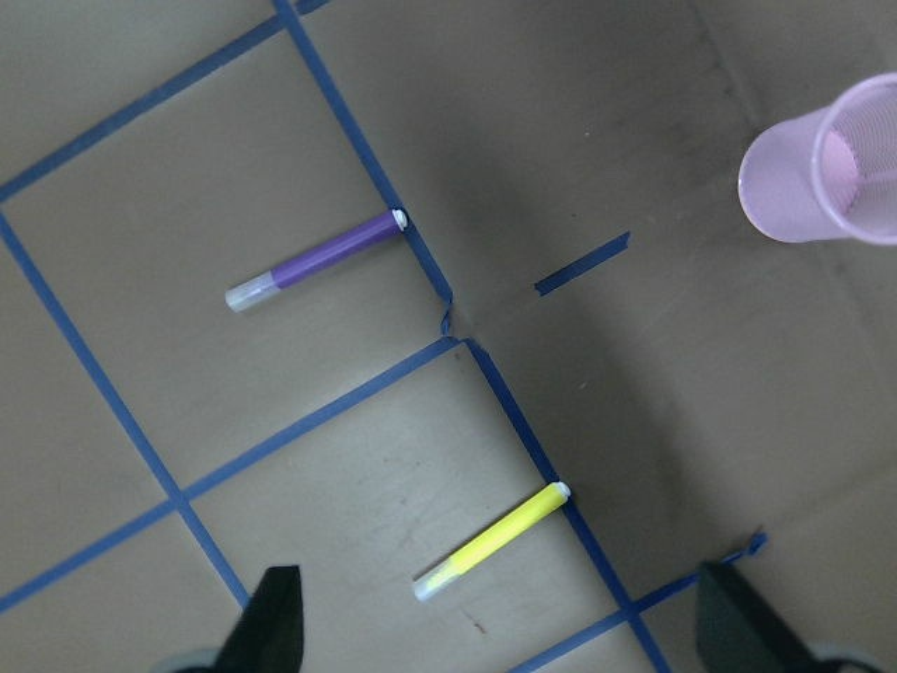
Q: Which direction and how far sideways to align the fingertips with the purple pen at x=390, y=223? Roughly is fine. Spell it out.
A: Left five centimetres.
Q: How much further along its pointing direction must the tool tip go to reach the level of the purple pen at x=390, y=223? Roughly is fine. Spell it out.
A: Twenty-nine centimetres.
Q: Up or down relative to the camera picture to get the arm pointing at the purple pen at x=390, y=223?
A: Up.
